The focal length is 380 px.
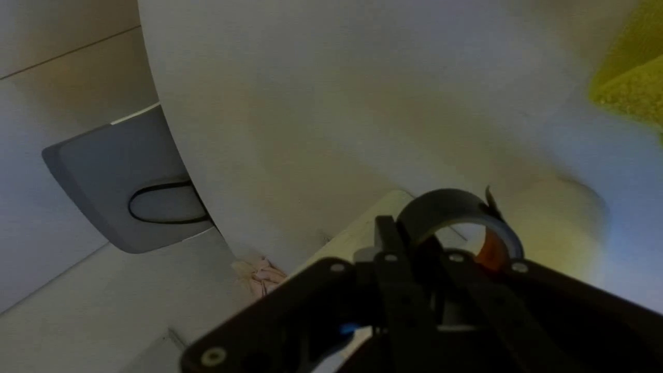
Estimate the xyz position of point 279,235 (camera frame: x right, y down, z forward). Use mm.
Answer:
(-100, 88, 711)

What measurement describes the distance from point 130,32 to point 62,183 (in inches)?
36.85

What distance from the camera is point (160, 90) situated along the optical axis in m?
0.698

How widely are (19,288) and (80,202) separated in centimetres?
124.9

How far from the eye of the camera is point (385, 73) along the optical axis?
12.12 inches

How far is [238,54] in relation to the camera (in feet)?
1.459

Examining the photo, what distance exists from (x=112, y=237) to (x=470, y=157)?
119.8 cm

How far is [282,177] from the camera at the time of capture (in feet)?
1.821

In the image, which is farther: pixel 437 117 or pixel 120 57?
pixel 120 57

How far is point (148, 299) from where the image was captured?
203.2 cm

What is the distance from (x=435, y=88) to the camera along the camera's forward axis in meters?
0.284

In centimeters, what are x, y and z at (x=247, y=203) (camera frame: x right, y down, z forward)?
(-16.5, 2.9, 73.3)

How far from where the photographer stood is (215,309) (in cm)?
203.3

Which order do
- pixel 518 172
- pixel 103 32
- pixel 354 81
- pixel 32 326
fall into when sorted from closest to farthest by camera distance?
pixel 518 172
pixel 354 81
pixel 103 32
pixel 32 326

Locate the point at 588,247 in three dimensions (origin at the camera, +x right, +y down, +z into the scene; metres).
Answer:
(0.149, 0.035, 0.222)

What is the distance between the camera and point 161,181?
1102mm

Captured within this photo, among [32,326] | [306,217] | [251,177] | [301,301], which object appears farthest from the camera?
[32,326]

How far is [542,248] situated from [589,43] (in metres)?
0.112

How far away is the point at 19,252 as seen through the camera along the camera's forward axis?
5.947 ft

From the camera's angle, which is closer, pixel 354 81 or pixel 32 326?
pixel 354 81

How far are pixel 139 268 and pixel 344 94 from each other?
2144mm

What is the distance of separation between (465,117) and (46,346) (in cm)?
234.8

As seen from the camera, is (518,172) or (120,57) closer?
(518,172)
